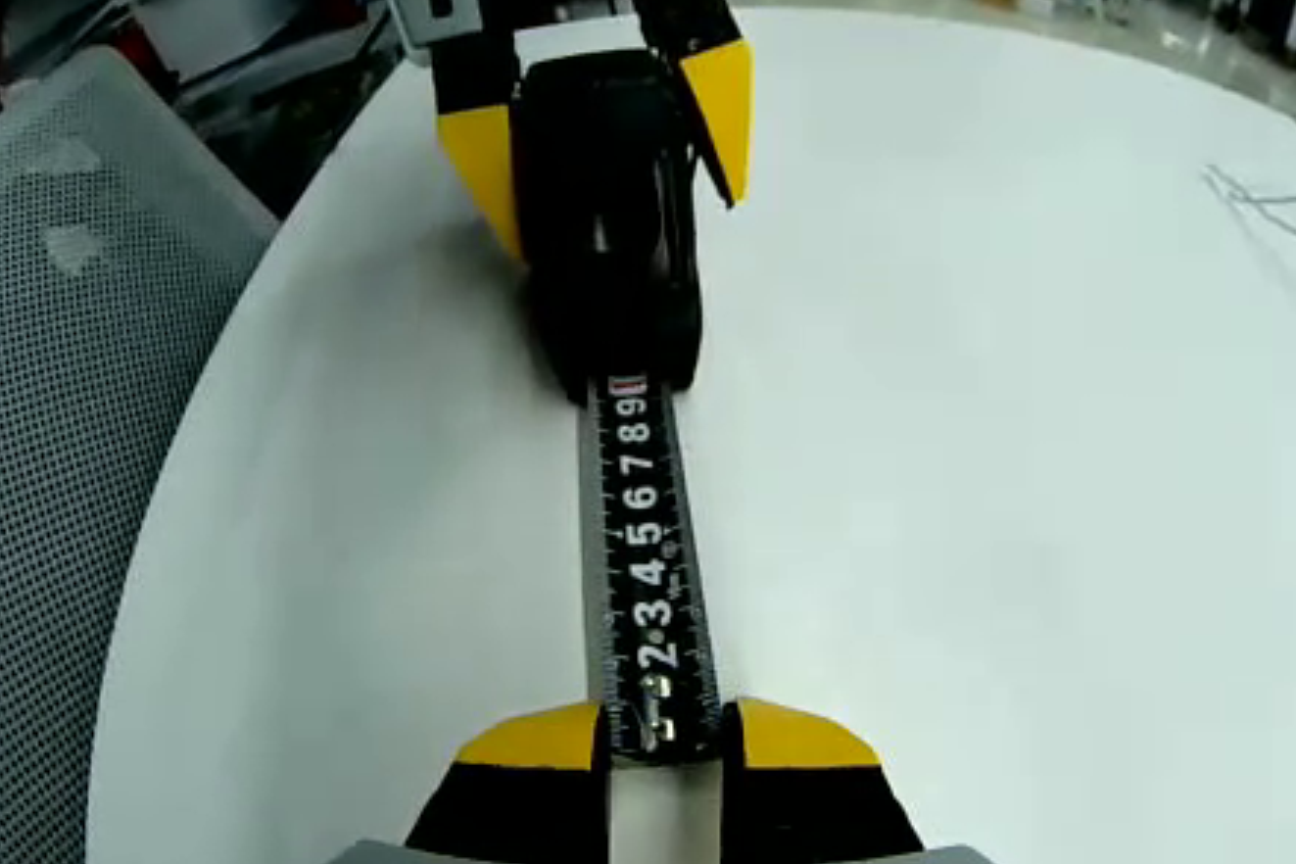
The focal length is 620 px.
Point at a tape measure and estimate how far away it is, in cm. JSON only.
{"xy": [656, 683], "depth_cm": 11.9}
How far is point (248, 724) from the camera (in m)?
0.120
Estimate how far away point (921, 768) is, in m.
0.111
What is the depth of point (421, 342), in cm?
20.0
